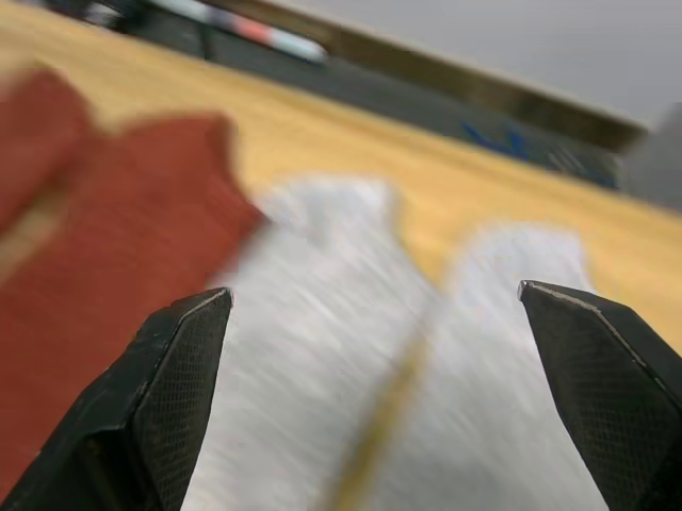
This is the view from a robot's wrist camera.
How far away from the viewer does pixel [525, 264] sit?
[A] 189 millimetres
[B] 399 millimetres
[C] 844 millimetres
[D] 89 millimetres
A
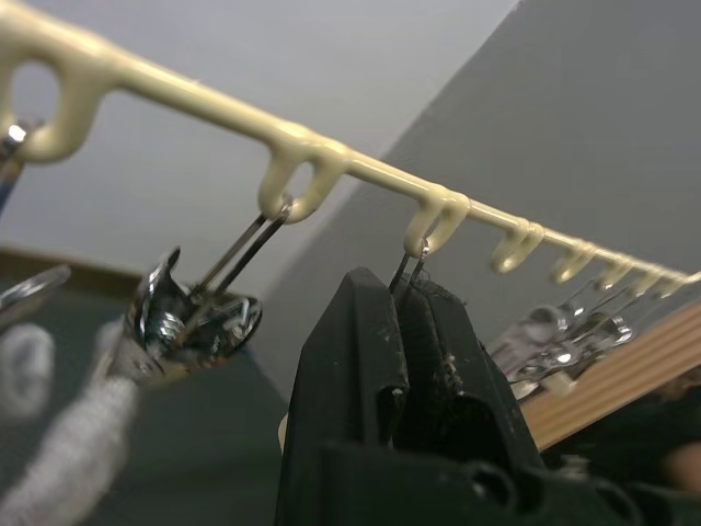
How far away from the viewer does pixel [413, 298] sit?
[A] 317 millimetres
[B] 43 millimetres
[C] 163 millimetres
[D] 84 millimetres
D
